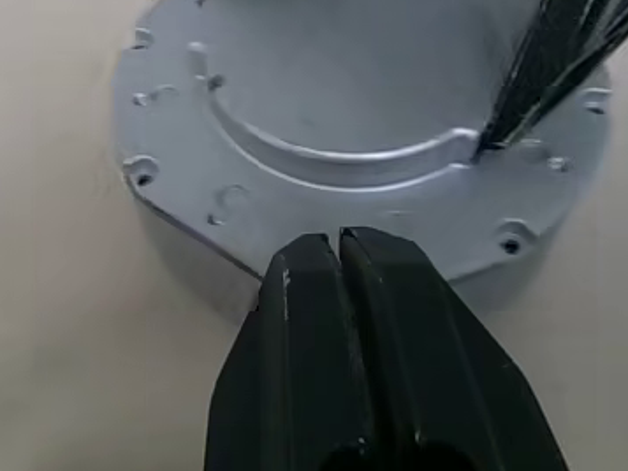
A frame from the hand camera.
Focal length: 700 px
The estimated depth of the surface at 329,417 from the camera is 63 mm.
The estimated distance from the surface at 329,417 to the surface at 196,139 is 71 mm.
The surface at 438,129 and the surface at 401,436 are 68 mm apart.
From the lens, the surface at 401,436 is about 63 mm away.
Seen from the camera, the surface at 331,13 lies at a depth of 134 mm.
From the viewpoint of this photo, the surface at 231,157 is 123 mm away.
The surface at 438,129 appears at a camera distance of 119 mm.
